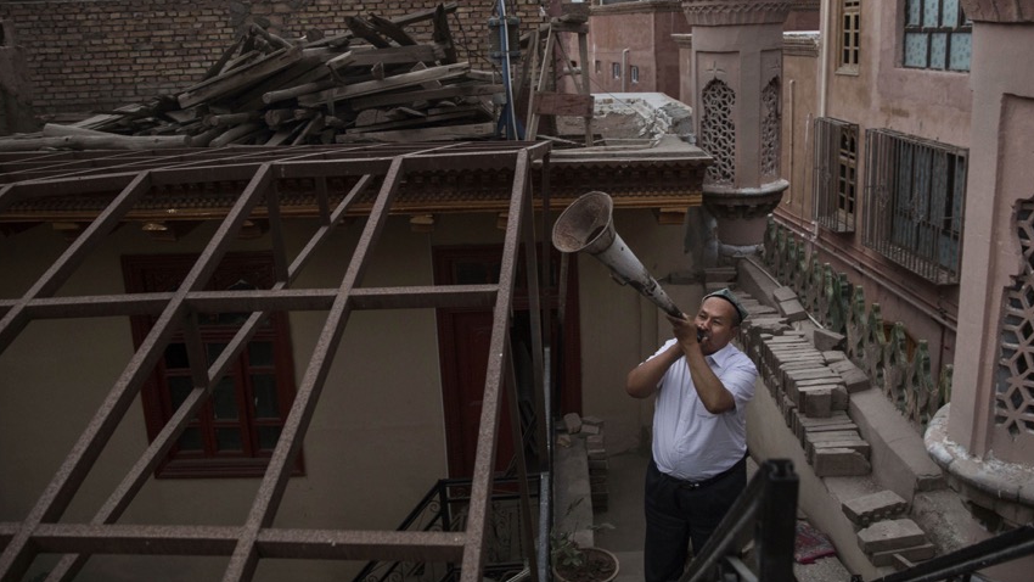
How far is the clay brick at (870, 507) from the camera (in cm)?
424.6
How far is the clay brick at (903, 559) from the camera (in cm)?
398.6
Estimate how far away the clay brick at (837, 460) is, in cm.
483.6
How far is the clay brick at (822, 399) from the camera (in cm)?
526.2
